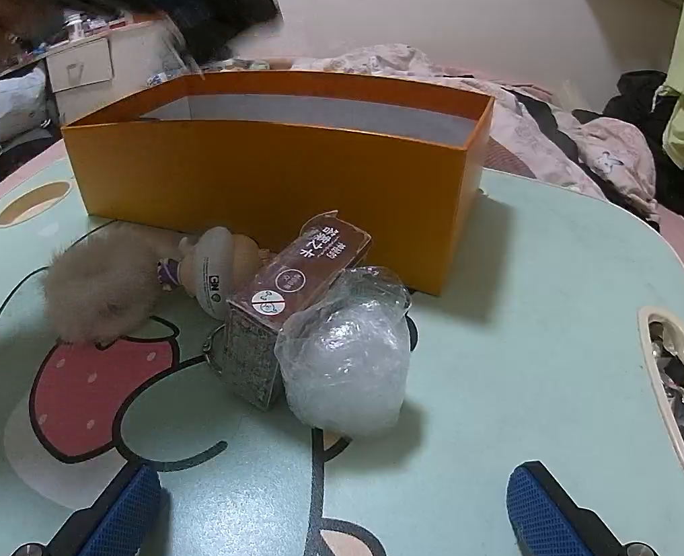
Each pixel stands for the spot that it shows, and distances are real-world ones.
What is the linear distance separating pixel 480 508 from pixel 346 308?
0.225 ft

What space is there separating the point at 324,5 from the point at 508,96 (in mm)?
940

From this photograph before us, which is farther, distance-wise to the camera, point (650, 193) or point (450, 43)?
point (450, 43)

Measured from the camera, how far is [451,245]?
0.162 m

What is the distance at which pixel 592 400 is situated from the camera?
129mm

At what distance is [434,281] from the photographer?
0.172m

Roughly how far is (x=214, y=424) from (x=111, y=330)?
0.062 metres

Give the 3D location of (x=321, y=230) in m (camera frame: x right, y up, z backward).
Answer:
(-0.006, 0.015, -0.132)

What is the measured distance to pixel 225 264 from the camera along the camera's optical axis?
14.1 centimetres

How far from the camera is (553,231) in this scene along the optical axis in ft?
0.744

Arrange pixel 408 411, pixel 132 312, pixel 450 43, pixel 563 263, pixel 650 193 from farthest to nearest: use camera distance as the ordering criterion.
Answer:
pixel 450 43
pixel 650 193
pixel 563 263
pixel 132 312
pixel 408 411

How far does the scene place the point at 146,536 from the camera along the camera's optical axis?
0.088 metres

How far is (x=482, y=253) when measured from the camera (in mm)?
203

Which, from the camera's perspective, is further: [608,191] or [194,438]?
[608,191]

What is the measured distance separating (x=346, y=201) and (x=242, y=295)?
72mm

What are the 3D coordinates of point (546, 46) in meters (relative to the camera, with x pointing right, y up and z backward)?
(0.647, 0.776, -1.067)

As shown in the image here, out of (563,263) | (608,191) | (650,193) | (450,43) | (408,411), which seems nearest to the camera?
(408,411)

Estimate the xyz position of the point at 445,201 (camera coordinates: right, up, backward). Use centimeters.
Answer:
(3.8, 2.9, -14.9)

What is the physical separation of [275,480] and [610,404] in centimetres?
12.4

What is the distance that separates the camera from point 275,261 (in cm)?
11.8

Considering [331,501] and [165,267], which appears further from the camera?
[165,267]

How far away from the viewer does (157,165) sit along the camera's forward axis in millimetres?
189

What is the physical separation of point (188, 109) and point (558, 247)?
28.7 cm
